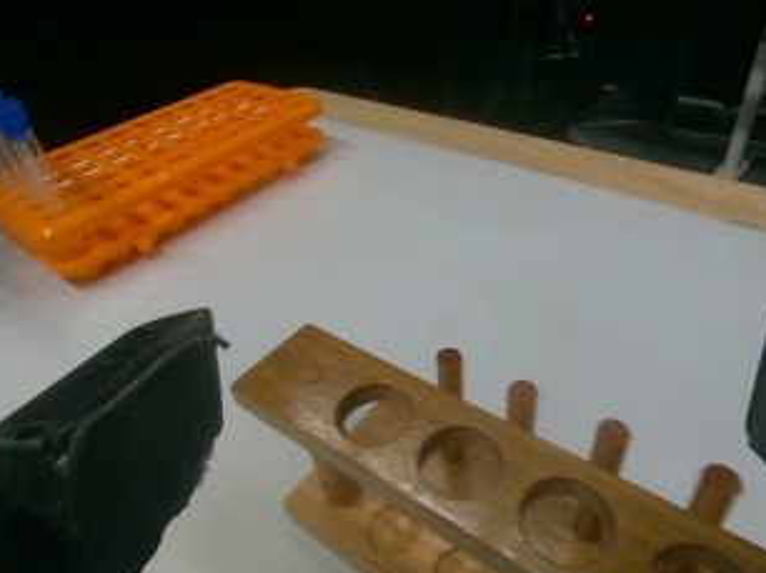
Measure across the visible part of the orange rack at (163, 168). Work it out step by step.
Physical size: about 22.1 cm
Edges: (11, 239), (304, 123)
Apparent size = sqrt((304 - 11)^2 + (239 - 123)^2) = 315 px
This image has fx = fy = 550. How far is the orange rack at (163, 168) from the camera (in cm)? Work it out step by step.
Depth = focal length * physical size / apparent size = 550 * 22.1 / 315 = 38.6 cm
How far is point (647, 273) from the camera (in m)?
0.327
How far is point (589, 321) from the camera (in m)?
0.300
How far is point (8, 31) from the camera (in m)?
0.916
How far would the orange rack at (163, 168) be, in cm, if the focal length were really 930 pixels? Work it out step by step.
Depth = focal length * physical size / apparent size = 930 * 22.1 / 315 = 65.2 cm
